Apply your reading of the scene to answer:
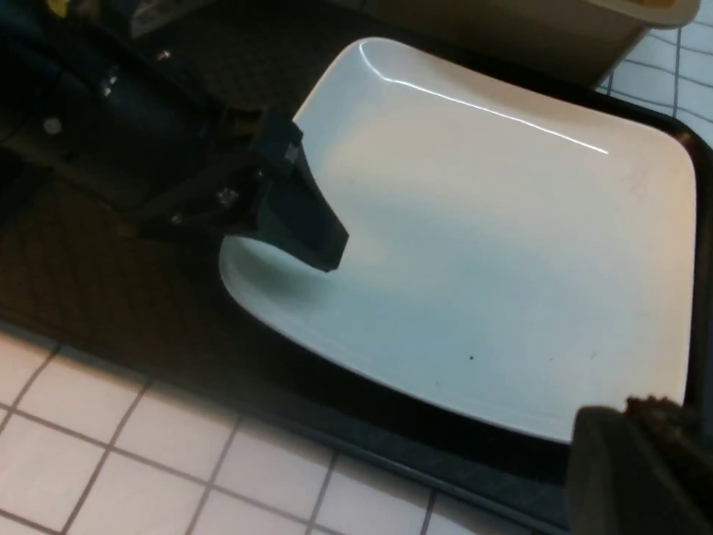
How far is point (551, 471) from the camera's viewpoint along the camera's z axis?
32.9 cm

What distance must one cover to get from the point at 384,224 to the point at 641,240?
0.531ft

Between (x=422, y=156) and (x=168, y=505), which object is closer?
(x=168, y=505)

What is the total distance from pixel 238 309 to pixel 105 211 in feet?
0.325

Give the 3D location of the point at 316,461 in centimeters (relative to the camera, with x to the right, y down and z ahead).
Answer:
(-1.9, 9.3, 32.4)

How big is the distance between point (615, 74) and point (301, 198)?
0.337 meters

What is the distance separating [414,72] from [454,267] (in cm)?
15.1

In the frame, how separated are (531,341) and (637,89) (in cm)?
25.7

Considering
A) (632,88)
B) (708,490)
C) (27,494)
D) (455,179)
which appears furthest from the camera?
(632,88)

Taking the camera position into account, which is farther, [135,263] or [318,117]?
[318,117]

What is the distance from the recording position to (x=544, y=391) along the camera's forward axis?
35.4cm

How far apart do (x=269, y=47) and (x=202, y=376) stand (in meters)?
0.259

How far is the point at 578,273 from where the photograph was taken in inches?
15.80

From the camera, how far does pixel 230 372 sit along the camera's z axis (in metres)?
0.341

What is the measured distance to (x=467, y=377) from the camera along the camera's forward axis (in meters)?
0.354

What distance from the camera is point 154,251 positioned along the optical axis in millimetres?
375

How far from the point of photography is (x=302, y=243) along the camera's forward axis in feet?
1.011

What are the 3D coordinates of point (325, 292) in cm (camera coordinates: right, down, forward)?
(-1.7, 1.4, 37.0)

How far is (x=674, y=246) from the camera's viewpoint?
41.4cm

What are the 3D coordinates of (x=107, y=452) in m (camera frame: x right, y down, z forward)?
(-0.116, 0.086, 0.317)

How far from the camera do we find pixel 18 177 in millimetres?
393

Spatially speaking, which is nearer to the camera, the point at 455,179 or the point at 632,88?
the point at 455,179

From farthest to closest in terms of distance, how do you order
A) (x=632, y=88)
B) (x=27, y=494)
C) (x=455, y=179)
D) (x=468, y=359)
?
(x=632, y=88)
(x=455, y=179)
(x=468, y=359)
(x=27, y=494)
